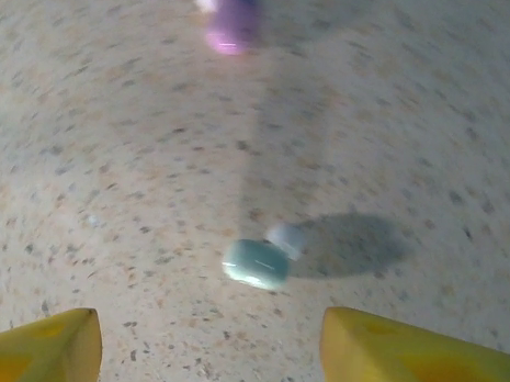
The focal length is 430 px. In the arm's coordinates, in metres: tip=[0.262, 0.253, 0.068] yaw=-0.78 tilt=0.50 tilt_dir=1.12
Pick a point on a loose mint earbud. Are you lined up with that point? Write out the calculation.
Loose mint earbud: at (257, 261)
Spot straight below the gripper: (233, 279)
Offset right in the image ≈ 0.008 m
Offset up in the image ≈ 0.006 m
Image right, in the arm's axes = (cos(yaw), sin(yaw)) = (cos(-0.78), sin(-0.78)) = (0.711, -0.703)
Image up, in the arm's axes = (-sin(yaw), cos(yaw)) = (0.703, 0.711)
Move = offset right * image right + offset up * image up = 0.008 * (0.711, -0.703) + 0.006 * (0.703, 0.711) = (0.010, -0.001) m
Goal = tip + move = (0.262, 0.253) + (0.010, -0.001) = (0.272, 0.252) m
Distance to move = sqrt(0.010^2 + (-0.001)^2) = 0.010 m
Lined up (within 0.02 m)? 0.010 < 0.02, so yes
